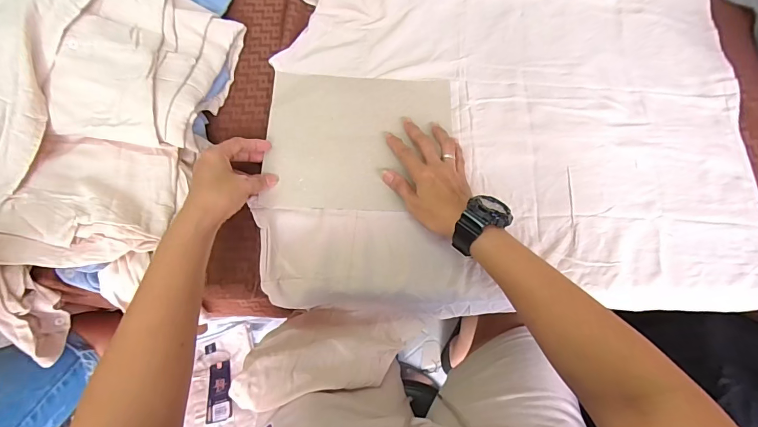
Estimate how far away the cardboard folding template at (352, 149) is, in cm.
52.3
